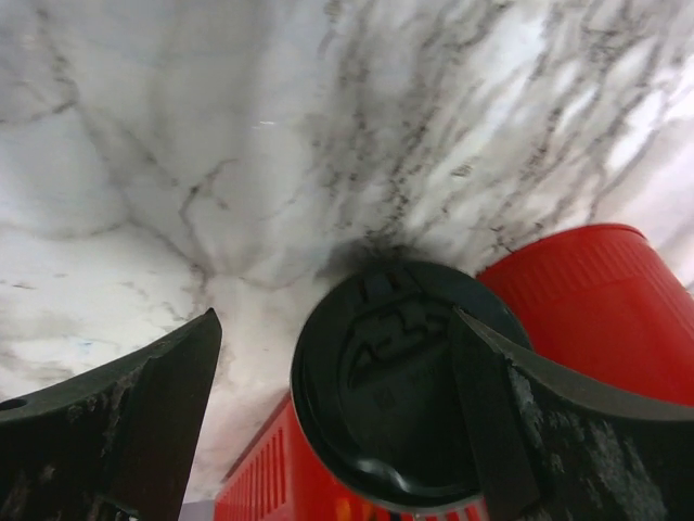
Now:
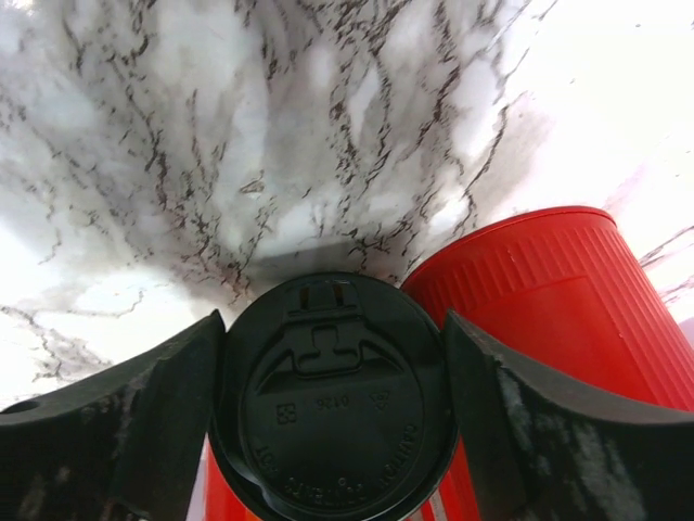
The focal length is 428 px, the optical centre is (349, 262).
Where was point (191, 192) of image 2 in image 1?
[419, 167]
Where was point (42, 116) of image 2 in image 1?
[373, 81]
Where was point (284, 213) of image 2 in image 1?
[465, 199]
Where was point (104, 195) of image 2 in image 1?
[359, 159]
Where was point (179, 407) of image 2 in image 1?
on the gripper
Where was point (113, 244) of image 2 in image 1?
[328, 209]
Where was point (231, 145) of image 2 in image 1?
[472, 131]
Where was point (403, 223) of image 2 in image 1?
[538, 225]
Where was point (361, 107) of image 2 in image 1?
[570, 114]
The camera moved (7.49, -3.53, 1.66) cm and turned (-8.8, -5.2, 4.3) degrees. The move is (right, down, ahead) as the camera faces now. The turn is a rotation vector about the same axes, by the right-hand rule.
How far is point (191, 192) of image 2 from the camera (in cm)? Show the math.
In image 1: (419, 167)
Lens distortion: small
Without the rotation = (419, 167) rotated by (8.8, 5.2, -4.3) degrees = (454, 85)
Shift in x = 454 - 191 = 263 px
Pixels from centre = 454 - 349 = 105 px
Depth = (focal length · move right - pixels from centre · move ahead) / shift = (428 · 7.49 - 105 · 1.66) / 263 = (3205.72 - 174.3) / 263 = 3031.42 / 263 = 11.5 cm
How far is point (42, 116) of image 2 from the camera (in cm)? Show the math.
In image 1: (373, 81)
Lens distortion: small
Without the rotation = (373, 81) rotated by (8.8, 5.2, -4.3) degrees = (398, -8)
Shift in x = 398 - 42 = 356 px
Pixels from centre = 398 - 349 = 49 px
Depth = (focal length · move right - pixels from centre · move ahead) / shift = (428 · 7.49 - 49 · 1.66) / 356 = (3205.72 - 81.34) / 356 = 3124.38 / 356 = 8.8 cm
